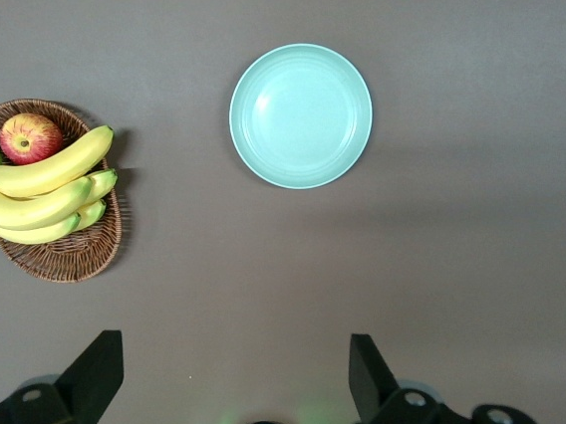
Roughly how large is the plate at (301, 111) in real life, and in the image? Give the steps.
Physical size ≈ 19.8 cm
Edge pixels: (300, 44), (300, 188)
Apparent size = 188 − 44 = 144 px
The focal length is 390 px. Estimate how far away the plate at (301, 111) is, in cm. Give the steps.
Depth = focal length × physical size ÷ apparent size = 390 × 19.8 ÷ 144 = 53.6 cm
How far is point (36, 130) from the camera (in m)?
0.512
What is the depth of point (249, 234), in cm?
60.7
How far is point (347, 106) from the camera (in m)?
0.551
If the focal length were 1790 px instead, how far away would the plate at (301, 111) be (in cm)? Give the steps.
Depth = focal length × physical size ÷ apparent size = 1790 × 19.8 ÷ 144 = 246.1 cm
